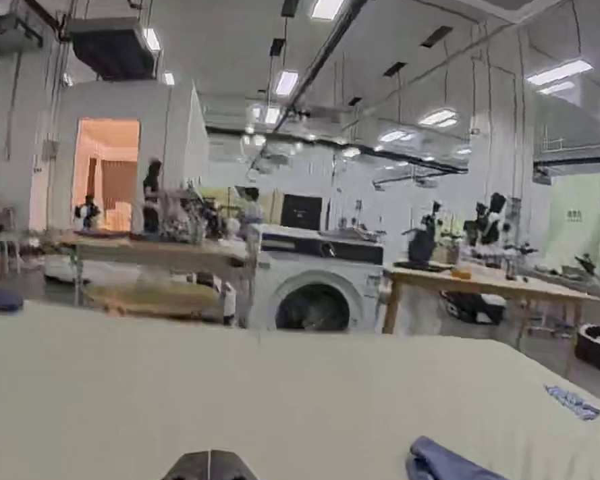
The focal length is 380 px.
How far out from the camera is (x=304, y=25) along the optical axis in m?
7.869

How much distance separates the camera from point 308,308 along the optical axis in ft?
5.829

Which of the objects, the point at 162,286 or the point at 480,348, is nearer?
the point at 480,348

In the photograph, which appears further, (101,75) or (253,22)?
(253,22)

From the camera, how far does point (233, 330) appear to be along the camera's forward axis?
1155mm

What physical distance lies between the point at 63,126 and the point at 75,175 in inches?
36.66

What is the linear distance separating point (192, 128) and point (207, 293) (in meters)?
5.333

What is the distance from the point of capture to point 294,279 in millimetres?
1708

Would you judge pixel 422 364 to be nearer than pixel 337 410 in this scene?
No

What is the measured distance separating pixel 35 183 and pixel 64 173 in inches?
27.46

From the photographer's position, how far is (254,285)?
1.682 metres

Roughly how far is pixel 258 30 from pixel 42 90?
503.6 centimetres

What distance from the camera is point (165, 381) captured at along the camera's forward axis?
715 mm

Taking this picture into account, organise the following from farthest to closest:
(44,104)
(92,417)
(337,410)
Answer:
(44,104) > (337,410) > (92,417)

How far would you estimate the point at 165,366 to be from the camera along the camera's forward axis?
0.785 metres

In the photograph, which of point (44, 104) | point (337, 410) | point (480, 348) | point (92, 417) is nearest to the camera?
point (92, 417)

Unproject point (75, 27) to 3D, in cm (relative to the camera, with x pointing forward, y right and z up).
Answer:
(435.4, -295.7, 319.6)

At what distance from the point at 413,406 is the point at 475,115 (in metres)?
7.565

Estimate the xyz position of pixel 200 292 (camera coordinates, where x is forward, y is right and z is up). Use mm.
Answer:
(2118, -564, -298)

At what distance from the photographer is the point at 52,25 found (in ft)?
14.574

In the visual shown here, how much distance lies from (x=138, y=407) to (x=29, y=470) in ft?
0.815

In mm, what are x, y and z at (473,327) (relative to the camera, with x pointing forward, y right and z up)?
(4329, 2121, -963)

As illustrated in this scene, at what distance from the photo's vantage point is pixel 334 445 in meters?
0.592
